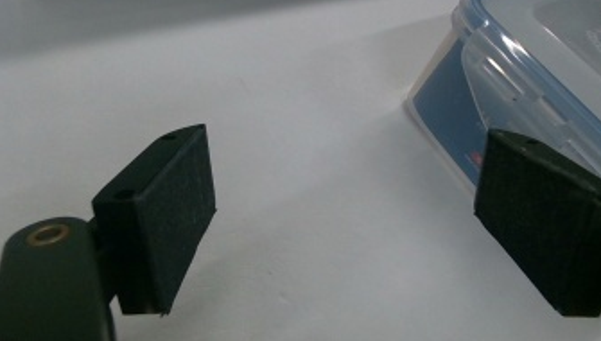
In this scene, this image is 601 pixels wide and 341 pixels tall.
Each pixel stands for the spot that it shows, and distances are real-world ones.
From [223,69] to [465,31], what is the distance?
111 millimetres

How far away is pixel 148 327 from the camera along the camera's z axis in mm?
126

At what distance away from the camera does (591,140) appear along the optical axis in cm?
12.8

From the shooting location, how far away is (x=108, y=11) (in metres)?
0.191

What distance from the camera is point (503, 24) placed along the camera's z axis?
0.146 metres

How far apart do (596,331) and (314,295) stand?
0.129 meters

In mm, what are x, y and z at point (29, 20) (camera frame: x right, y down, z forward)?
(-121, -67, 177)

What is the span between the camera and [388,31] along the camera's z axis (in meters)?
0.242

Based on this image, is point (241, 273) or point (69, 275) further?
point (241, 273)

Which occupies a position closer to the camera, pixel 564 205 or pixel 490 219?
pixel 564 205

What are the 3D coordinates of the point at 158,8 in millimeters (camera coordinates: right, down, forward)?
(-73, -84, 201)

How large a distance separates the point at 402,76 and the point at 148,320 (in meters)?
0.176

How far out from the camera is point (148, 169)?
8.1 cm

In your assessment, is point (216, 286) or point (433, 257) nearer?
point (216, 286)

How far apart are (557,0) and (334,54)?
4.28 inches

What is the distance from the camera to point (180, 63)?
186 millimetres

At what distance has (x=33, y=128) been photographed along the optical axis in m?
0.151

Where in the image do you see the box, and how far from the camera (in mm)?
(587, 72), 141 mm
